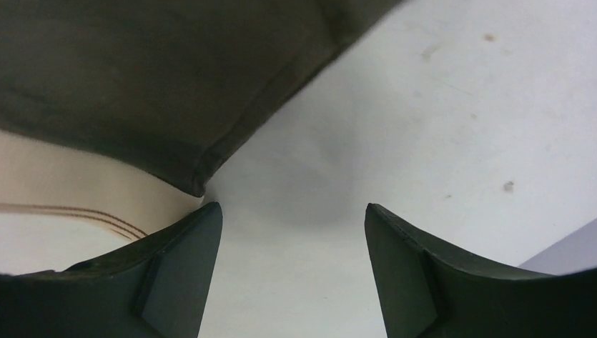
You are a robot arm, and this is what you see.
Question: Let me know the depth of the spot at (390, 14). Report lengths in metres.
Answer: ~0.112 m

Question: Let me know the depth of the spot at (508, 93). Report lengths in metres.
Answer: ~0.158 m

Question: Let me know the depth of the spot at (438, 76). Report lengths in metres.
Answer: ~0.137 m

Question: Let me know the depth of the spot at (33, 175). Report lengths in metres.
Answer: ~0.110 m

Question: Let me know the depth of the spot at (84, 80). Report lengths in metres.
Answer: ~0.095 m

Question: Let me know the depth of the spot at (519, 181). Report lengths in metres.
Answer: ~0.221 m

